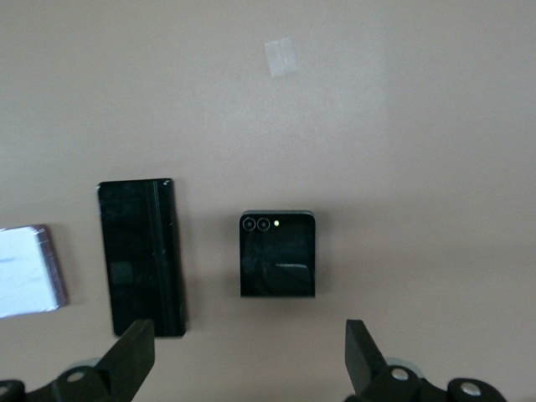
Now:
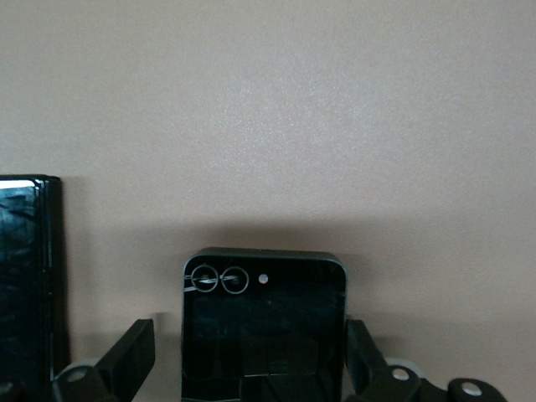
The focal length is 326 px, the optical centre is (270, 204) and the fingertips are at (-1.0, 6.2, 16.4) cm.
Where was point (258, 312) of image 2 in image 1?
[275, 239]
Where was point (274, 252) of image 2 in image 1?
[282, 209]
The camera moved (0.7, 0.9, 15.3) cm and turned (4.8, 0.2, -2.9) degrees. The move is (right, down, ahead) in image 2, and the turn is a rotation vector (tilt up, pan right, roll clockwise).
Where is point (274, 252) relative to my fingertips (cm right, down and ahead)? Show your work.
Same point in image 1: (282, 209)
Lens distortion: small, but the parallax is too slight for a reliable depth
Depth by eye ≈ 14.5 cm
Right of the camera = (x - centre x) × depth / focal length = (274 - 270) × 14.5 / 326 = 0.2 cm
Down from the camera = (y - centre y) × depth / focal length = (252 - 204) × 14.5 / 326 = 2.1 cm
From the fingertips = (right, down, depth) - fingertips = (0.2, 2.1, 14.5) - (-1.0, 6.2, 16.4) = (1.2, -4.1, -1.9) cm
Is that point where the fingertips would close? no
